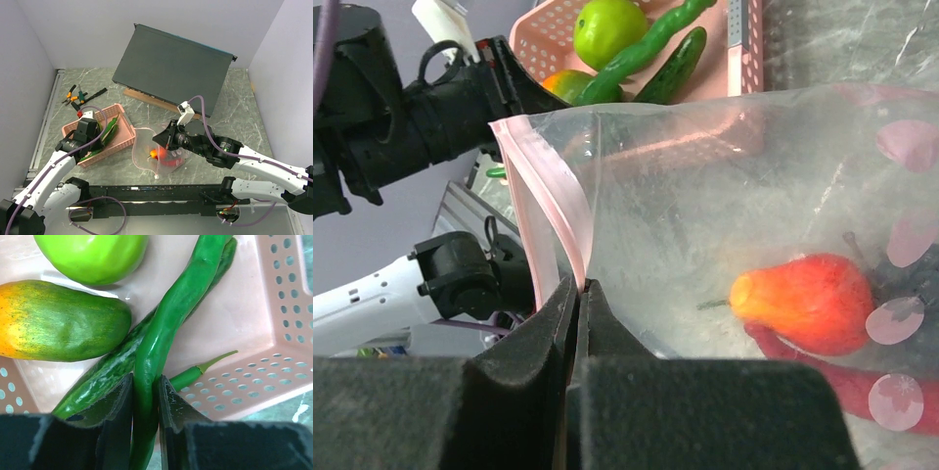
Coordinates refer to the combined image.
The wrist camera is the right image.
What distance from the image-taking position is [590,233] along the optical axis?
0.136m

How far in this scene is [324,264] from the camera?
0.642 meters

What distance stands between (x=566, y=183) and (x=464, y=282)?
0.327 meters

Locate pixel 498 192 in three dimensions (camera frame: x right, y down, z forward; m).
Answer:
(-0.196, -0.064, 0.638)

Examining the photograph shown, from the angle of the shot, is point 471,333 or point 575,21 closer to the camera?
point 575,21

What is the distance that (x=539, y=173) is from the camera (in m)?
0.141

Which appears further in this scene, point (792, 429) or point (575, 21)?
point (575, 21)

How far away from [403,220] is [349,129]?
47.2cm

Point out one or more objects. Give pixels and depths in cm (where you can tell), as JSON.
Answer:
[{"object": "clear zip-top bag", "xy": [723, 176]}, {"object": "red chili", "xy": [918, 397]}, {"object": "pink zipper", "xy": [542, 195], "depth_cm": 13.7}]

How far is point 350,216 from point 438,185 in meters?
0.146

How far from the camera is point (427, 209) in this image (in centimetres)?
72.2

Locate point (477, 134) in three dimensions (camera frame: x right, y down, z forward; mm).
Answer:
(-117, -79, 327)

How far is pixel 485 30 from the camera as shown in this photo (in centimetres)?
65.8

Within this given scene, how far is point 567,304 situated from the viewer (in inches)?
4.40

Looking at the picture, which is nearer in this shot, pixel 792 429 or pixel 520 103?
pixel 792 429

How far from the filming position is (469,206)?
2.208 ft

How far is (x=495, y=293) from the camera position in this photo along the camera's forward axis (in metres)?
0.455

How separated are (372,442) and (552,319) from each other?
0.238 ft
